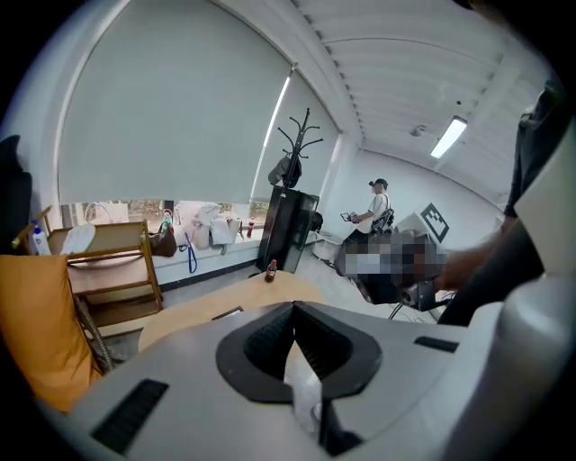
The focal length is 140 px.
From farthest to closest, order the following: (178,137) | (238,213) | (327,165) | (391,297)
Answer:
(327,165) > (238,213) > (178,137) > (391,297)

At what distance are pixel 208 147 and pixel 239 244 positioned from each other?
97.4cm

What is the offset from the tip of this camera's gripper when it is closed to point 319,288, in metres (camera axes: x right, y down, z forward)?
(0.360, 0.673, 1.541)

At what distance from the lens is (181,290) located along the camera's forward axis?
0.978 metres

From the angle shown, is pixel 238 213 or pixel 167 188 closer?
pixel 167 188

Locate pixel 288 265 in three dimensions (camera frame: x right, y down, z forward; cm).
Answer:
(-2.2, 39.3, 158.4)

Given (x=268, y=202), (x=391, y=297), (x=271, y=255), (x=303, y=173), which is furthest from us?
(x=303, y=173)

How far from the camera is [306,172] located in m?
2.119

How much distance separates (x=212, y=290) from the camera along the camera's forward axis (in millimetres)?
1131

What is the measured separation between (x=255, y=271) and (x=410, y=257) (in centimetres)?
165.3

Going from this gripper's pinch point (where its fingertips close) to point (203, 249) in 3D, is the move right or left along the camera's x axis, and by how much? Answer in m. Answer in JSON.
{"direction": "left", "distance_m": 0.768}

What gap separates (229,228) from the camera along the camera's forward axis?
1219mm

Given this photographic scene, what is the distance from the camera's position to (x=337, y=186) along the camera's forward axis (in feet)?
9.418

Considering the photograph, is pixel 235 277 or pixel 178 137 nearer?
pixel 178 137

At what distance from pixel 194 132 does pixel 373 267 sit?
135.2cm

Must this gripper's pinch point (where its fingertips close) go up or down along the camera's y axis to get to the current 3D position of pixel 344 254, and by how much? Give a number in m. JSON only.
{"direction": "up", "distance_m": 0.024}

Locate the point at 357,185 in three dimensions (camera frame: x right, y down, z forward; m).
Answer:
(1.745, -1.197, 3.214)

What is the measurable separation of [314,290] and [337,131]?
295.0 cm

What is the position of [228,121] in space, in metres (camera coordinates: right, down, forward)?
(-0.547, -0.980, 0.940)

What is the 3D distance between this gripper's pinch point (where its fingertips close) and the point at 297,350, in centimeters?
59.4

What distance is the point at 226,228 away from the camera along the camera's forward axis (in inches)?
46.49

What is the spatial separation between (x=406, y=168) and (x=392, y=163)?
0.368 meters

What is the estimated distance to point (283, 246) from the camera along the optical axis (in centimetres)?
146.3

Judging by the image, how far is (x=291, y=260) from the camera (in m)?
1.596

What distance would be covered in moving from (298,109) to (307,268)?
7.383 ft

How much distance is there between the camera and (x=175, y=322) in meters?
0.402

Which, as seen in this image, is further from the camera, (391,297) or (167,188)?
(167,188)
